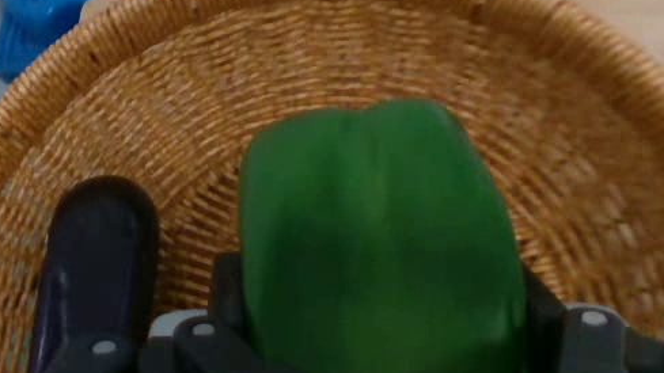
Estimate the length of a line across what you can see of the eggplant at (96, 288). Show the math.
Real size: about 3.8 cm
Opposite edges: (40, 281), (152, 295)
Size in the image = sqrt((152 - 40)^2 + (295 - 281)^2) = 113 px
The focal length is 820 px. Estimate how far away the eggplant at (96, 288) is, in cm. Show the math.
Distance from the camera = focal length * real size / size in the image = 820 * 3.8 / 113 = 27.6 cm
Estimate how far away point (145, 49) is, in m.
0.290
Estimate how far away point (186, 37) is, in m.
0.289
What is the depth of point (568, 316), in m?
0.144
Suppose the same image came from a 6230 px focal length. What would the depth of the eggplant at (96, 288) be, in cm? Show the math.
Distance from the camera = focal length * real size / size in the image = 6230 * 3.8 / 113 = 209.5 cm
